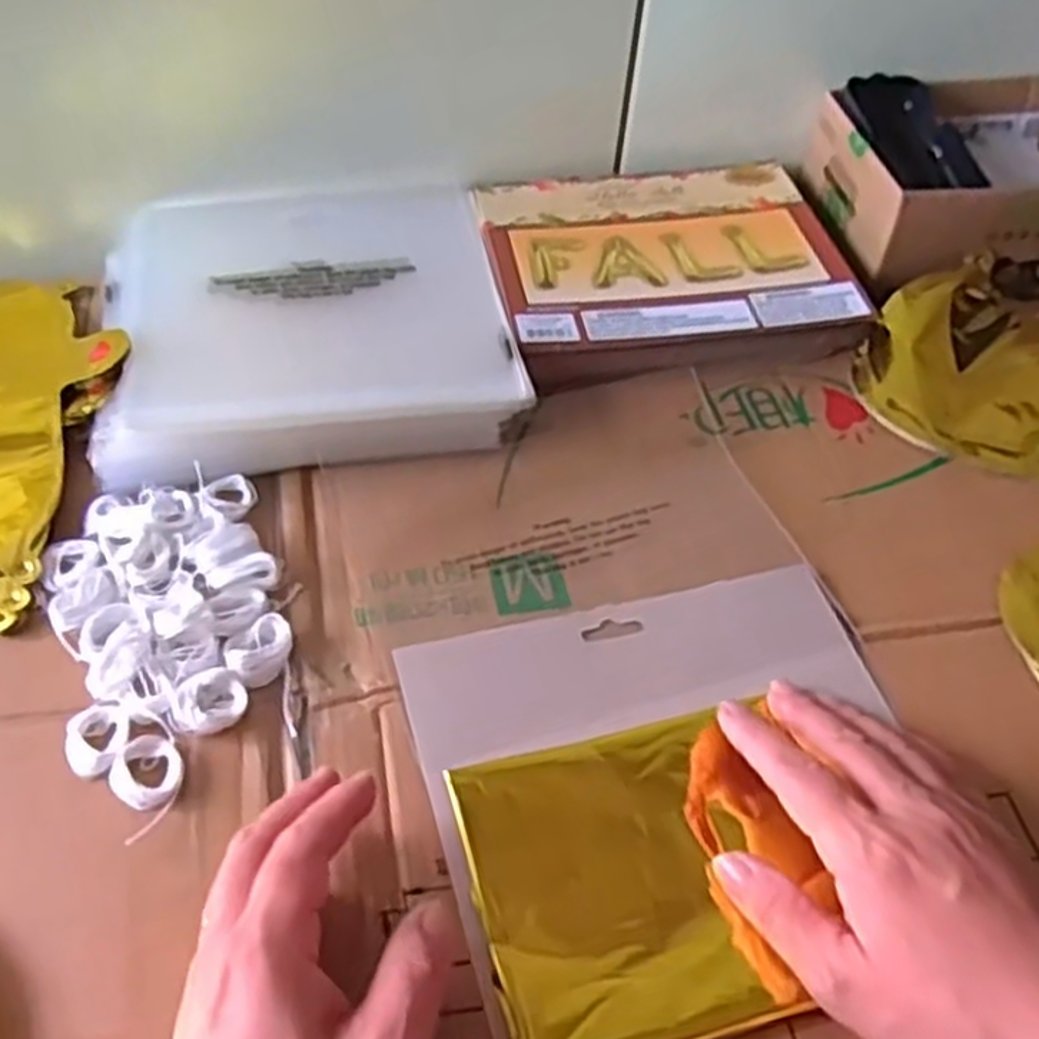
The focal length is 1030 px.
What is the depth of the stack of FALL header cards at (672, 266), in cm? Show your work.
Edges: (498, 296), (841, 250)
Physical span ≈ 20.1 cm
Span in the image = √((841 − 498)² + (296 − 250)²) = 346 px
Distance = focal length × physical span / span in the image = 1030 × 20.1 / 346 = 59.8 cm
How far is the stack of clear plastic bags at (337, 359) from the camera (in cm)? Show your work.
Edges: (87, 452), (535, 396)
Physical span ≈ 25.5 cm
Span in the image = √((535 − 87)² + (452 − 396)²) = 451 px
Distance = focal length × physical span / span in the image = 1030 × 25.5 / 451 = 58.2 cm
